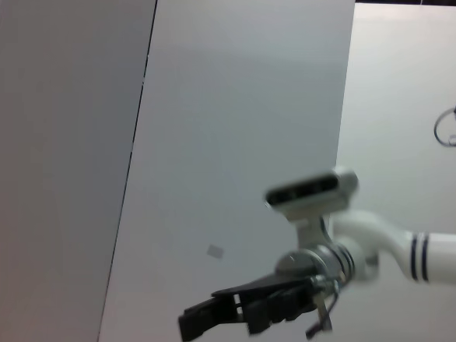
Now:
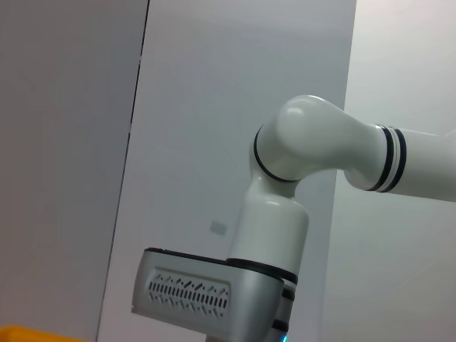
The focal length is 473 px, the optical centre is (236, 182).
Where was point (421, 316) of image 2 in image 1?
[419, 340]
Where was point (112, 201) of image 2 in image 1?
[112, 224]
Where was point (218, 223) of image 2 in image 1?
[216, 247]
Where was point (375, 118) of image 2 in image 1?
[372, 141]
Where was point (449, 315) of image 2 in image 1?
[447, 338]
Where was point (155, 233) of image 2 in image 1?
[153, 256]
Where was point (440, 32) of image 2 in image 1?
[436, 58]
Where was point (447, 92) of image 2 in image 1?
[443, 116]
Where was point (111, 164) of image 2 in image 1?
[112, 188]
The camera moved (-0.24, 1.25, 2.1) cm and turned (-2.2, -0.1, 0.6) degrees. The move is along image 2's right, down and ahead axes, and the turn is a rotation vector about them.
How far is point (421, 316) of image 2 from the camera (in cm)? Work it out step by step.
In image 1: (419, 340)
Lens distortion: small
With the camera's turn undone = (419, 340) rotated by (2.2, 0.1, -0.6) degrees = (419, 318)
Disparity in x = 419 - 421 = -2 px, too small to triangulate
Depth ≈ 244.1 cm
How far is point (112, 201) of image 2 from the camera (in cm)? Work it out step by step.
In image 1: (112, 224)
Lens distortion: small
With the camera's turn undone = (112, 224) rotated by (2.2, 0.1, -0.6) degrees = (114, 207)
Disparity in y = 207 - 201 = 6 px, too small to triangulate
Depth ≈ 88.5 cm
